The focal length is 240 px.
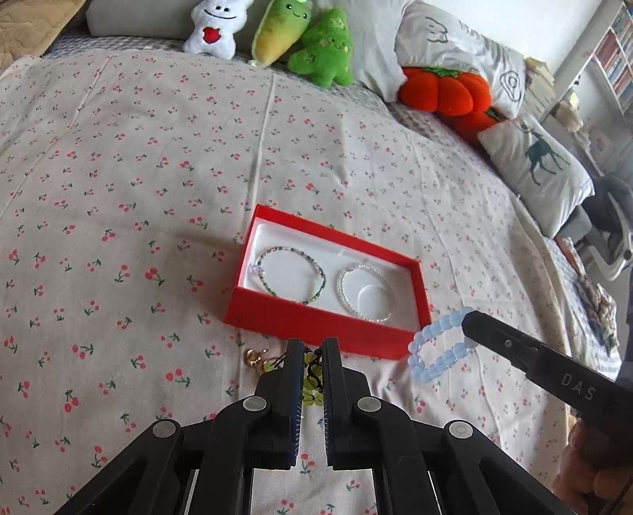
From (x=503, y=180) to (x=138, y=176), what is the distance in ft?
2.980

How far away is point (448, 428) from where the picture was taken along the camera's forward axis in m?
0.067

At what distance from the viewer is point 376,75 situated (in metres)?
0.683

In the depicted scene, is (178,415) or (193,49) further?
(193,49)

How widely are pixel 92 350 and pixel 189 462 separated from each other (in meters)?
0.173

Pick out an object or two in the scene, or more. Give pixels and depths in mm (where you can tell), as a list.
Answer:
- dark cord [312, 374]
- dark beaded bracelet [292, 275]
- cherry-print sheet [158, 178]: 281 mm
- pale blue bead bracelet [439, 344]
- red box [317, 322]: 224 mm
- clear beaded bracelet [364, 292]

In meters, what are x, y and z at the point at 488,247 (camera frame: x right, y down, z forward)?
(0.334, -0.036, 0.493)

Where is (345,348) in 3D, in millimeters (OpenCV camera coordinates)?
(27, 75, 259)

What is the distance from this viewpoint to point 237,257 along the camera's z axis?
0.274 m

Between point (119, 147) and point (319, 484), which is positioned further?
point (119, 147)

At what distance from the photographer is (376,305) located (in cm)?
27.2

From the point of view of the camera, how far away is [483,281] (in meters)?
0.425

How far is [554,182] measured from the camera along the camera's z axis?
613 mm

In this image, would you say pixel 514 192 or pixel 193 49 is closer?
pixel 193 49

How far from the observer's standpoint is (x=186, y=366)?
19.8 cm

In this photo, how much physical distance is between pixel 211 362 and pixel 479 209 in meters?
0.580

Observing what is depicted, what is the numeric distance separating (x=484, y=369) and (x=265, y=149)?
0.428m

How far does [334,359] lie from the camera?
0.338 ft
